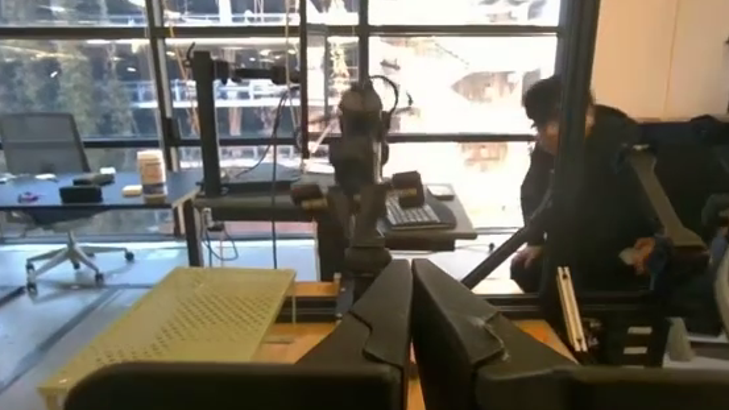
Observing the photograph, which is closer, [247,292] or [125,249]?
[247,292]

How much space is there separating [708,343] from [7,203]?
7.256 feet

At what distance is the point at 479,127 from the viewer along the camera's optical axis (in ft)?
9.994

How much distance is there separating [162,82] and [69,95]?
0.643 meters

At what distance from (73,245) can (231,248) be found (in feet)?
2.856

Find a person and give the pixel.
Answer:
(541,177)

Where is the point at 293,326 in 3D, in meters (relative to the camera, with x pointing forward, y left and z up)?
(0.809, 0.135, -0.230)

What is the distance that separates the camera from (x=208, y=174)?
120.1cm

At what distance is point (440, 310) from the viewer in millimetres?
77

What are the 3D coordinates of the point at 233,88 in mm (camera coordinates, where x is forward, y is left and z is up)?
(2884, 883, 784)

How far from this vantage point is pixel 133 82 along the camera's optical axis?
9.380 ft

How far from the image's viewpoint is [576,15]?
68.4 centimetres

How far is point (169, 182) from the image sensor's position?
6.768 feet

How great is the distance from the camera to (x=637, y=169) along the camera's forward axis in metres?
0.801

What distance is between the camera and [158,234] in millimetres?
2895

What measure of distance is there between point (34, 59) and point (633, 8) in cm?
406.1

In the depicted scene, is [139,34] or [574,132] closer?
[574,132]

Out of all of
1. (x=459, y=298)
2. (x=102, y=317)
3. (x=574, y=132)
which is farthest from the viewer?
(x=102, y=317)
